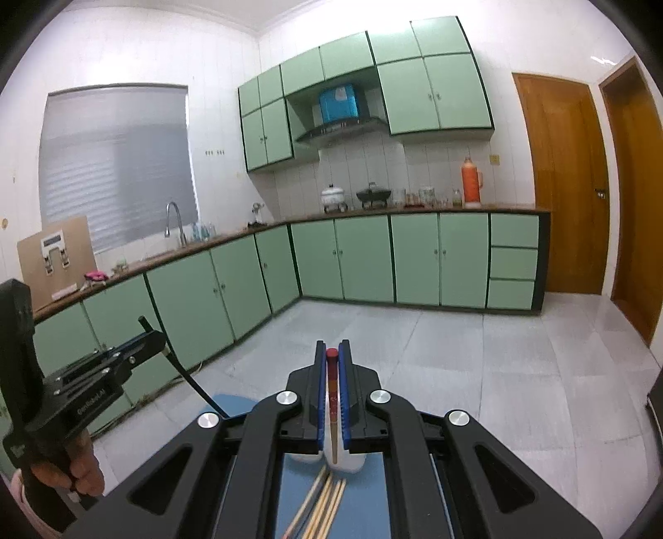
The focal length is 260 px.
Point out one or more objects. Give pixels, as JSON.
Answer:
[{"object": "red-topped chopstick", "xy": [332, 408]}]

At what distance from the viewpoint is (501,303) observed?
1.547m

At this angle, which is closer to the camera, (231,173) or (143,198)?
(143,198)

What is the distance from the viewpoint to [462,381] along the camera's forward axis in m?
1.092

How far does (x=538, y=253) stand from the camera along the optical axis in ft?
4.231

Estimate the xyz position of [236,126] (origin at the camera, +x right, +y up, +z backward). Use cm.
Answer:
(-99.5, 163.0, -217.5)

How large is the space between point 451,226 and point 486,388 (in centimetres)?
106.6

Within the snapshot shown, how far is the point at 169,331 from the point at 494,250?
2152 millimetres

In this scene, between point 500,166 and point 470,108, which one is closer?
point 470,108

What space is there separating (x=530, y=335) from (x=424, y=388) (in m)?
0.870

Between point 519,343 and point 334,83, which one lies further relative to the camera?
point 334,83

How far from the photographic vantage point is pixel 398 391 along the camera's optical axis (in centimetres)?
114.1

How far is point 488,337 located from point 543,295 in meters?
0.569

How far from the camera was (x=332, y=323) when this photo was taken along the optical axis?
192.7 centimetres

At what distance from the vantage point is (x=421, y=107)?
1423mm

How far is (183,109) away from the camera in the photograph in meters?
1.610

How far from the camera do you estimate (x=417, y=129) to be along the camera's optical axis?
59.45 inches

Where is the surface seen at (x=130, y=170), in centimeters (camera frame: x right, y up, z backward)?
(-153.0, 85.0, -133.7)
